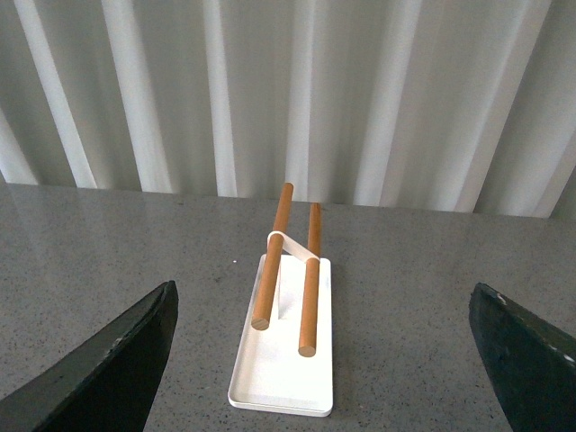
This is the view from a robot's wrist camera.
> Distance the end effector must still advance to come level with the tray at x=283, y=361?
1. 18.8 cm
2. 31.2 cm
1
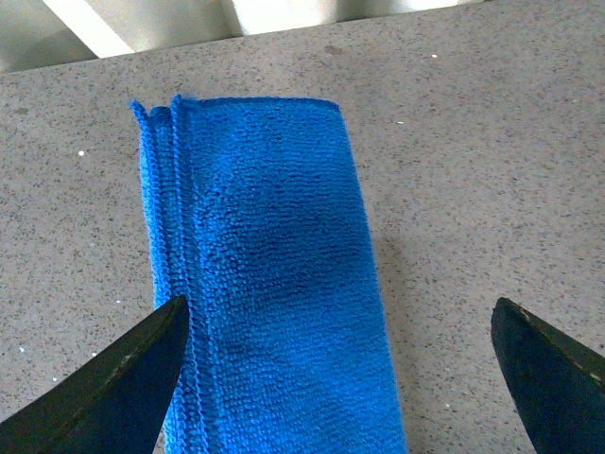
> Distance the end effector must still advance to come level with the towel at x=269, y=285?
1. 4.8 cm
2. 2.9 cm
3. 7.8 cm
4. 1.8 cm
2
